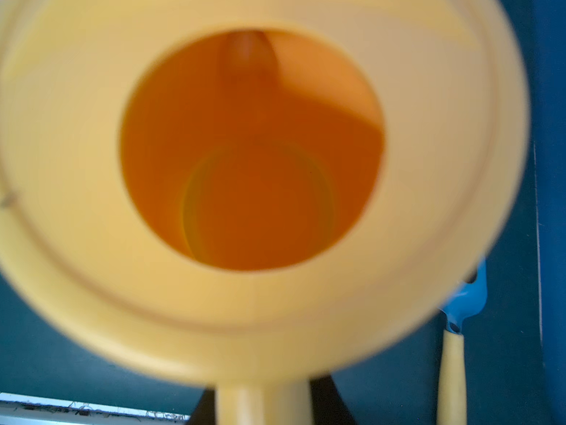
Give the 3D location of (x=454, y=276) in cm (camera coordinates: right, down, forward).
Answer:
(4.2, 1.5, 6.6)

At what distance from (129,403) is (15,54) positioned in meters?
0.344

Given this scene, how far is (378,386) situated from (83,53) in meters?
0.371

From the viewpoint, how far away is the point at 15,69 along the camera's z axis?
0.048 metres

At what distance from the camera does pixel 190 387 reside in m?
0.278

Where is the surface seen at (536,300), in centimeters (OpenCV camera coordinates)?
(31.0, 10.1, 33.9)

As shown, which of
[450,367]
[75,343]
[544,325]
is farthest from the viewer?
[544,325]

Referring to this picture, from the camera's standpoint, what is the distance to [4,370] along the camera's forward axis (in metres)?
0.252

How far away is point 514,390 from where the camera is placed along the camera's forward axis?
32.7cm

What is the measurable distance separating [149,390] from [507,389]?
0.423m

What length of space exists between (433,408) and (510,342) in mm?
122

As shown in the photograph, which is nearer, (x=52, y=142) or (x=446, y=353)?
(x=52, y=142)

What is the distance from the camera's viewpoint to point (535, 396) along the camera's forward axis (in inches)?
13.01

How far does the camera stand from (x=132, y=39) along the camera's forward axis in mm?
50

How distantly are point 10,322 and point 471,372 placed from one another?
546 mm

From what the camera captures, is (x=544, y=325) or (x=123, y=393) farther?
(x=544, y=325)

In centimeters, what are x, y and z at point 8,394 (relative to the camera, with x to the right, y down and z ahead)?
(-31.6, 19.6, 25.2)

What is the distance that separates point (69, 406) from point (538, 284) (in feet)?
1.915

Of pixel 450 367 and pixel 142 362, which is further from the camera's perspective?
pixel 450 367

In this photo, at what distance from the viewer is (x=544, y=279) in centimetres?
34.1

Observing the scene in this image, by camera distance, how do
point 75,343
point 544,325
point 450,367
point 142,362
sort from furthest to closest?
point 544,325 → point 450,367 → point 75,343 → point 142,362

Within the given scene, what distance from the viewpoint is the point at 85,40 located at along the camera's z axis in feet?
0.162

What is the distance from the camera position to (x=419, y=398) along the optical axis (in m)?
0.309
